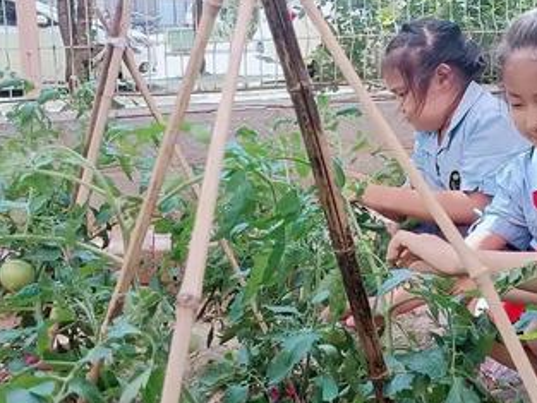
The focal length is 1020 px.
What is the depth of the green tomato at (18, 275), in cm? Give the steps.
Edges: (0, 275), (34, 275)
Physical span ≈ 5.2 cm
Span in pixels = 34 − 0 = 34 px
Distance = focal length × physical span ÷ span in pixels = 1020 × 5.2 ÷ 34 = 156.0 cm
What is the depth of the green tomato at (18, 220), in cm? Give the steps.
Edges: (21, 206), (21, 231)
Physical span ≈ 3.4 cm
Span in pixels = 231 − 206 = 25 px
Distance = focal length × physical span ÷ span in pixels = 1020 × 3.4 ÷ 25 = 138.7 cm
